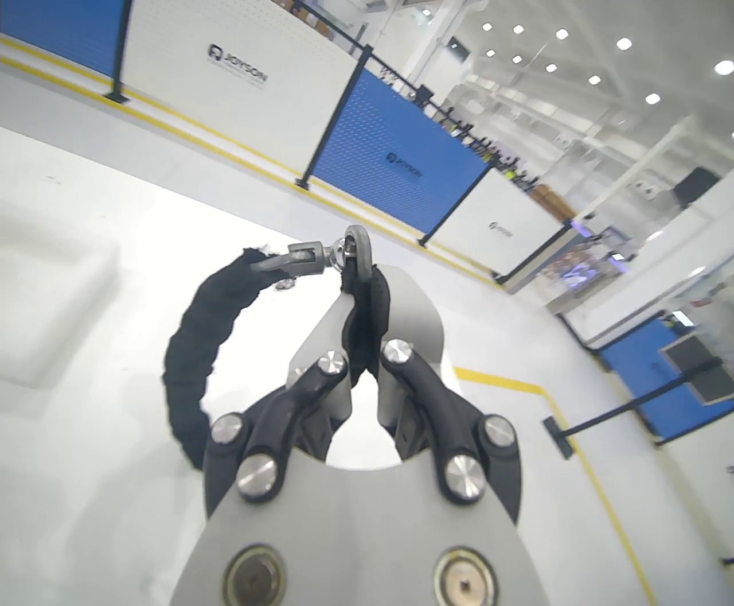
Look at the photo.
Input: Between the surface at (297,185) and the surface at (168,214), which is further from where the shot was taken? Return JSON.
Output: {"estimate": "surface at (297,185)"}
Input: Camera distance of the surface at (487,376) in metres? Return JSON.
Output: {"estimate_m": 2.22}
Input: Is the surface at (310,46) less than 0.88 m out from the lens? Return JSON.
Output: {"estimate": false}
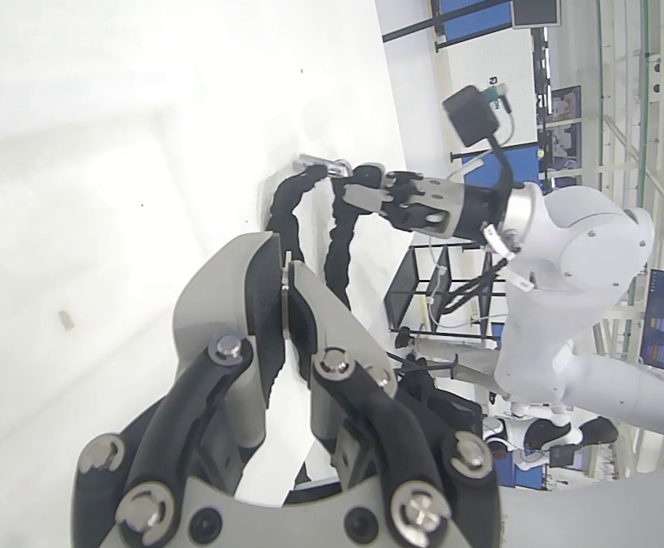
Input: Between the surface at (89,54) and the surface at (234,391), which is further from where the shot was taken? Return JSON.
Output: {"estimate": "surface at (89,54)"}
Input: Camera distance of the surface at (646,197) in metres? Return JSON.
Output: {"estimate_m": 5.39}
Input: Is the surface at (316,312) less than 0.2 m out from the lens? Return JSON.
Output: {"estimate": true}
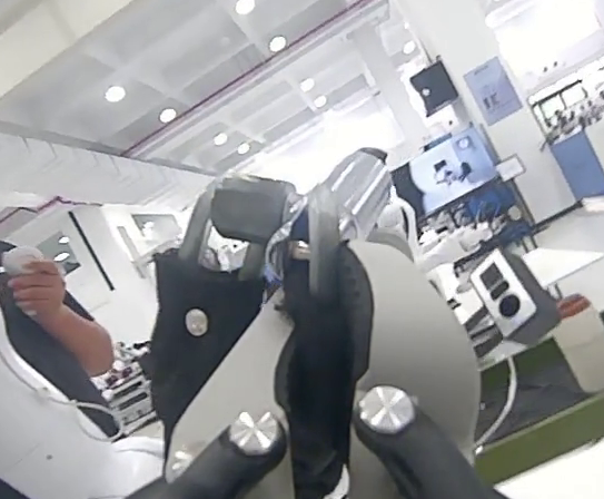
Input: Between the surface at (535,313) and the surface at (217,111), which is further from where the shot was taken? Return JSON.
Output: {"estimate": "surface at (217,111)"}
Input: Camera distance of the surface at (97,176) in metres? Return JSON.
Output: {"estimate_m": 6.51}
Input: Is the surface at (304,38) less than 3 m out from the lens? Return JSON.
Output: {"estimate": false}
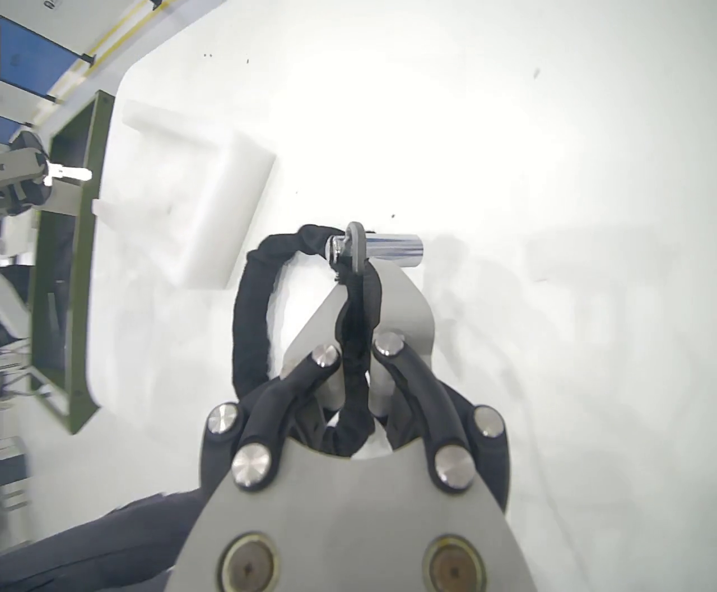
Input: Between the surface at (385,63) and the surface at (569,31), which is further from where the shot was taken? Return JSON.
Output: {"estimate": "surface at (385,63)"}
Input: Camera distance of the surface at (354,92) in metres? Return JSON.
Output: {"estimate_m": 0.24}
Input: Is the surface at (92,43) less than 1 m out from the lens? Return JSON.
Output: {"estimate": false}
